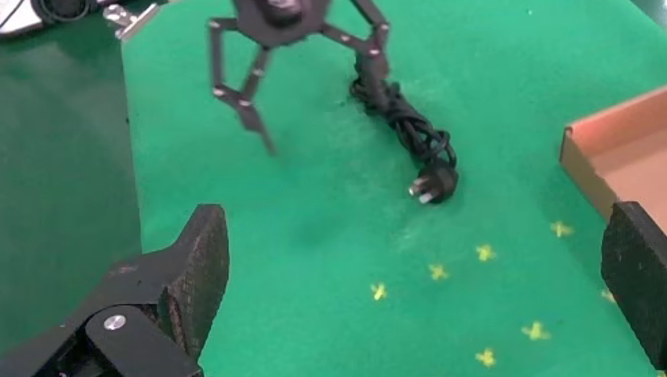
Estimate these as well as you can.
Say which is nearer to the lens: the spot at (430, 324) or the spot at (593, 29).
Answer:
The spot at (430, 324)
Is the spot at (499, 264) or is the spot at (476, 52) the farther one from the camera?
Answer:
The spot at (476, 52)
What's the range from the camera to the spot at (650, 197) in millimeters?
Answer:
498 mm
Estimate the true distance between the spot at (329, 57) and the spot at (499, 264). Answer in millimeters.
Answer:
333 mm
